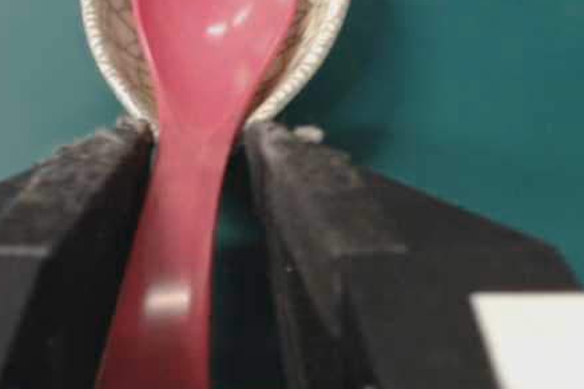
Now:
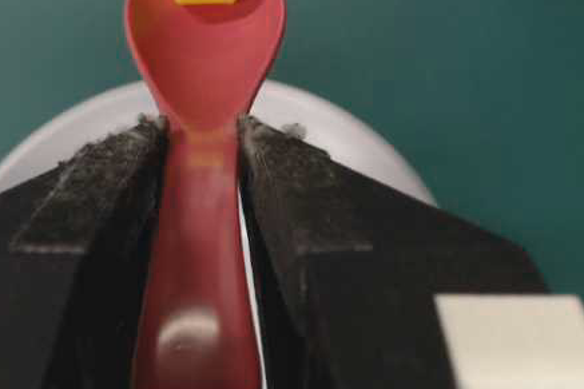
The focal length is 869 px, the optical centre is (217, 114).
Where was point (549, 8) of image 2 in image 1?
out of view
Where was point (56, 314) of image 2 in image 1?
on the gripper
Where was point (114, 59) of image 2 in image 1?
out of view
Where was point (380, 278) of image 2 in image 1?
on the gripper
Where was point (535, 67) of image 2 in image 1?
out of view
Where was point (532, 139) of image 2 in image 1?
out of view
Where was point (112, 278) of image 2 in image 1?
on the gripper
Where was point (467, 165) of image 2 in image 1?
out of view
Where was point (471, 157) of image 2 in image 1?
out of view
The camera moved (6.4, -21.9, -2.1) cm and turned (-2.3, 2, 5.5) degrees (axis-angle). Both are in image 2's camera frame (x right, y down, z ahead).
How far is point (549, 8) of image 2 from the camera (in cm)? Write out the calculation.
In image 1: out of view, so can't triangulate
Depth by eye ~ 38.3 cm
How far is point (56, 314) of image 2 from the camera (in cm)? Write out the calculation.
In image 1: it moves with the camera, so can't triangulate
Depth by eye ~ 8.4 cm
